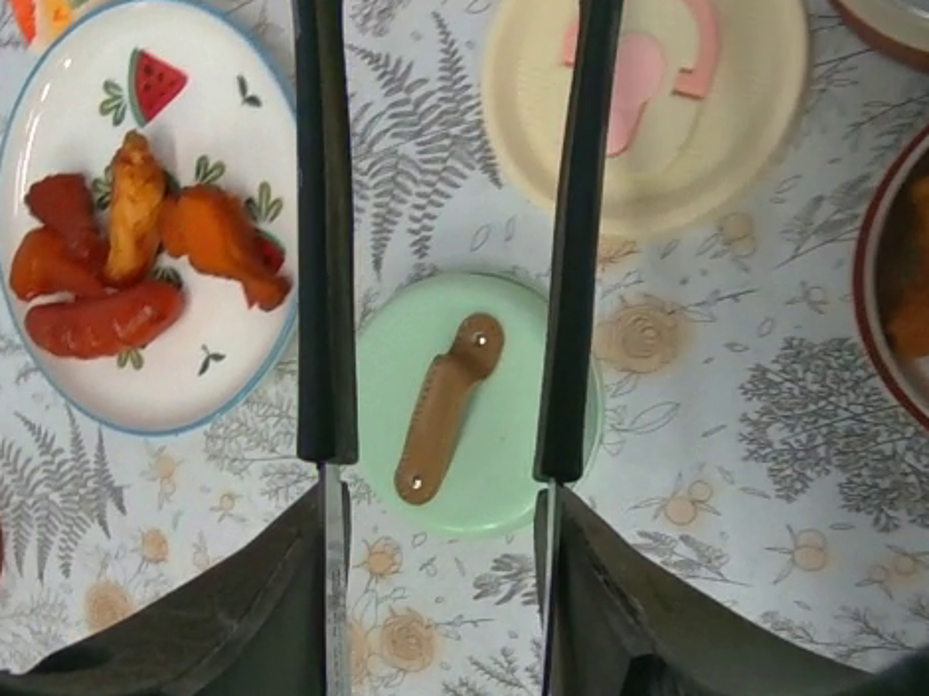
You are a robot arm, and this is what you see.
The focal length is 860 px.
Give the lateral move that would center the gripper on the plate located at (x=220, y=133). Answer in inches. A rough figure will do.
left 4
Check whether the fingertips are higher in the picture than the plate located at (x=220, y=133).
no
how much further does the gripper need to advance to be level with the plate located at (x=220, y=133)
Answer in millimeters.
262
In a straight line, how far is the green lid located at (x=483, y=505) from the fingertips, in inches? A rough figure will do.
7
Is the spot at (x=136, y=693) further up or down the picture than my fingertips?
down
